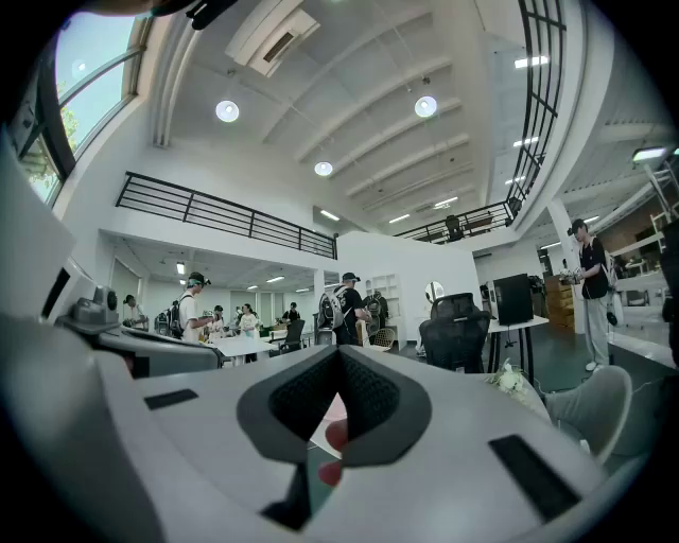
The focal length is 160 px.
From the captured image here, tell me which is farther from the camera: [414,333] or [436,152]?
[436,152]

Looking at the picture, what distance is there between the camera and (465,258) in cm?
318.6

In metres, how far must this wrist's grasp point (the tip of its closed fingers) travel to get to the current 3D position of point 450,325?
1.13

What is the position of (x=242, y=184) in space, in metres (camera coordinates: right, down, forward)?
(-2.516, -2.161, 3.522)

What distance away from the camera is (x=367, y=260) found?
4.65 meters

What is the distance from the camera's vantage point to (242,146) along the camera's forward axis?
3.54 m

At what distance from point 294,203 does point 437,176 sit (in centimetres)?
548.4

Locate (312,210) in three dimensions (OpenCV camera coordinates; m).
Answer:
(-0.916, -1.951, 5.318)

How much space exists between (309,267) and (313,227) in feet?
5.74

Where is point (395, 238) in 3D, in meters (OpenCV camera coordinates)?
(1.570, -0.800, 4.272)

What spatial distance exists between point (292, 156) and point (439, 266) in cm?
569.1

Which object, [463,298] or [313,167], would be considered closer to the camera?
[463,298]

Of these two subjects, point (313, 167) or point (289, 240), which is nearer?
point (289, 240)

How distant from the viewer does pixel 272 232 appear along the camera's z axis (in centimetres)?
400.5

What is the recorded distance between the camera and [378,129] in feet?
12.86

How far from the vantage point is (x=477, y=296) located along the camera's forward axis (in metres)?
2.87

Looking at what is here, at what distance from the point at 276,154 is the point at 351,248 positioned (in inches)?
157.01

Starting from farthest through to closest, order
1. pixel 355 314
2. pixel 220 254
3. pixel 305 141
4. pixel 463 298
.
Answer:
1. pixel 305 141
2. pixel 220 254
3. pixel 355 314
4. pixel 463 298

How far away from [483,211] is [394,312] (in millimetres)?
4540

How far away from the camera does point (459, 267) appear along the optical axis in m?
3.22

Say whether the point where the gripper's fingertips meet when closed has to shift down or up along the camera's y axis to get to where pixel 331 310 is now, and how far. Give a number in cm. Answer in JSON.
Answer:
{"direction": "down", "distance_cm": 47.0}

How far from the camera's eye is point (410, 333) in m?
3.62

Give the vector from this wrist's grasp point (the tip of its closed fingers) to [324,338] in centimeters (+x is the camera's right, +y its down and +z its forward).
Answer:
(-16.4, 78.6, 164.7)

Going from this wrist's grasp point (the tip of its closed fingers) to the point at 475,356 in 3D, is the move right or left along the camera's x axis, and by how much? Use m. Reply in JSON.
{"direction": "right", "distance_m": 0.974}

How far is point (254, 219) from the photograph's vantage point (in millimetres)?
3560

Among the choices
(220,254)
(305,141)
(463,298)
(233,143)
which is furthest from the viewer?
(305,141)

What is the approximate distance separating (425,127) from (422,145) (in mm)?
681
